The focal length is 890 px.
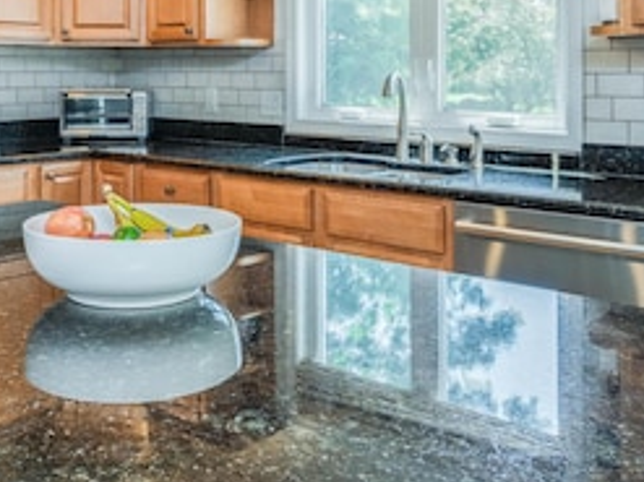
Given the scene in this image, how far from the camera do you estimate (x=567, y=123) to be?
125 inches

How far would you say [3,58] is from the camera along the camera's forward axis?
4073 mm

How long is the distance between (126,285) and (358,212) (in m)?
1.76

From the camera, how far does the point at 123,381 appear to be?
3.43ft

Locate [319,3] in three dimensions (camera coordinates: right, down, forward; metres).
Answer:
(-0.01, -1.03, 3.81)

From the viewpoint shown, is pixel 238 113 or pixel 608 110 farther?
pixel 238 113

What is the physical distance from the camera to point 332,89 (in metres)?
3.85

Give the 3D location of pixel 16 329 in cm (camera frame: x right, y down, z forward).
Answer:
(-42, 12, 122)

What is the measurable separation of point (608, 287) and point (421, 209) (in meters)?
0.61

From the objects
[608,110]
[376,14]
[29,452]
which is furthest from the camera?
[376,14]

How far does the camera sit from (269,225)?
3.20 meters

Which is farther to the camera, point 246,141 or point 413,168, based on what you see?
point 246,141

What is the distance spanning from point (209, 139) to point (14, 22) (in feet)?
3.46

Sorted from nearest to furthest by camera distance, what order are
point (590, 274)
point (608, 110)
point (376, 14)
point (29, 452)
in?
point (29, 452) < point (590, 274) < point (608, 110) < point (376, 14)

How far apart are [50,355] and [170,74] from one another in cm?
336

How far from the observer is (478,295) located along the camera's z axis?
150 cm

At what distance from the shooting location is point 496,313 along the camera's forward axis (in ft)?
4.58

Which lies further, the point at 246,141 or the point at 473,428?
the point at 246,141

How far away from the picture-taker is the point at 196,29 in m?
3.72

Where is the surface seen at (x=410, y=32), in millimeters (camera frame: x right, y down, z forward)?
(351, -839, 3552)

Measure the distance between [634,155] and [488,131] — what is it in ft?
1.72

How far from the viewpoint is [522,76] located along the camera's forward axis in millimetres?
3307

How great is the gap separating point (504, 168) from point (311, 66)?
102cm
